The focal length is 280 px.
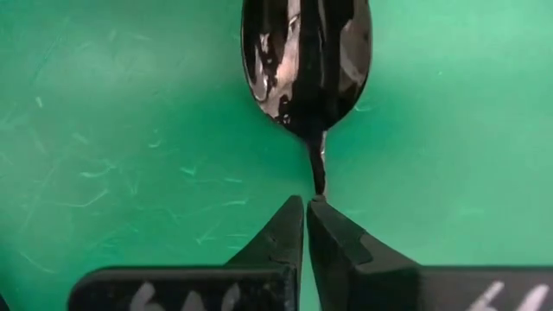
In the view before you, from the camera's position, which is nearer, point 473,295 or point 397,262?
point 473,295

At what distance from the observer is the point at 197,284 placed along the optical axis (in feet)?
0.110

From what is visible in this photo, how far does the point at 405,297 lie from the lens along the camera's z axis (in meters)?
0.040

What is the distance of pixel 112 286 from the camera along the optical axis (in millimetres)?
33

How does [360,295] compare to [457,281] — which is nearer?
[457,281]

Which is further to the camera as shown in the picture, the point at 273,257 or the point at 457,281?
the point at 273,257

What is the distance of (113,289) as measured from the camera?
0.034m

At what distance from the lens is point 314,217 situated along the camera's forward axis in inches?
3.37

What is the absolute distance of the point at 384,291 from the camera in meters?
0.046

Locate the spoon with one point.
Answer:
(308,60)

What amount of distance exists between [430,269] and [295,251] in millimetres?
33

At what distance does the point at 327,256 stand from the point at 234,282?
0.154 ft

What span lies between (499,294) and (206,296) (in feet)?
0.122

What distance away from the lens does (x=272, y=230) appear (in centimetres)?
7.3

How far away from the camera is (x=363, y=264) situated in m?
0.057

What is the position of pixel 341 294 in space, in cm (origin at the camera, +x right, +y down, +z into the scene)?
(1.5, 3.2, 6.5)

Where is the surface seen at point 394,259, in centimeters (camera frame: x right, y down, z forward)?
(2.5, 2.2, 5.9)
